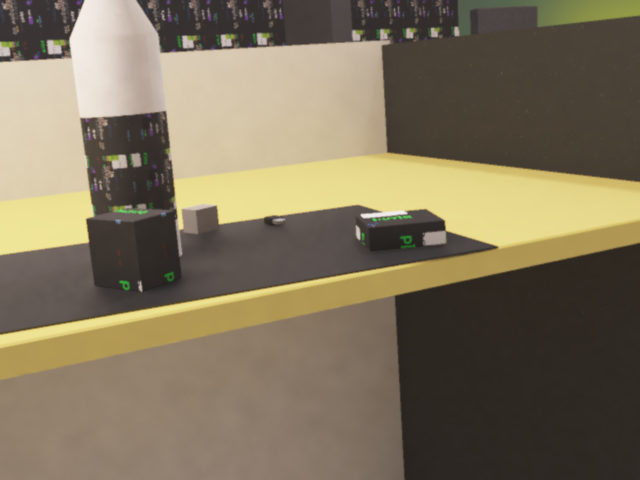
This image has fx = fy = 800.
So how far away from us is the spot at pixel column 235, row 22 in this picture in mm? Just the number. 4868
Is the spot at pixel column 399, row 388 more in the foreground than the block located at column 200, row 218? no
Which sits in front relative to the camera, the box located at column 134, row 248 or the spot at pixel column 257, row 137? box located at column 134, row 248
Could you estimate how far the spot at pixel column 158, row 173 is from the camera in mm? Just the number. 822
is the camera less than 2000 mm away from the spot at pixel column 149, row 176 yes
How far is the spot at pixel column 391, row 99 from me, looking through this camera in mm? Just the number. 1694
